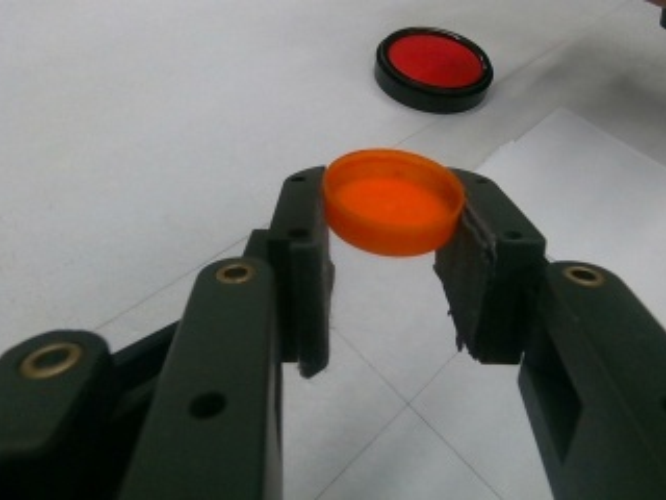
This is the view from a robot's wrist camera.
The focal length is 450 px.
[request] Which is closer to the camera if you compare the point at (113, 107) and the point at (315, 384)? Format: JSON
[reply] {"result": "point at (315, 384)"}
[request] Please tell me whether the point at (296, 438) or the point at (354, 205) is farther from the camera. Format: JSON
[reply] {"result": "point at (296, 438)"}
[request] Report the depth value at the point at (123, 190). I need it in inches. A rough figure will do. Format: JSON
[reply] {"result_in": 8}
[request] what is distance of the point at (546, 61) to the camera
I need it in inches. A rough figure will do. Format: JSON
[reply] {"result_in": 11}
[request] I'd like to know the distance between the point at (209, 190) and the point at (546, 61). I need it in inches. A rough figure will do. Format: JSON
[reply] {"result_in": 9}
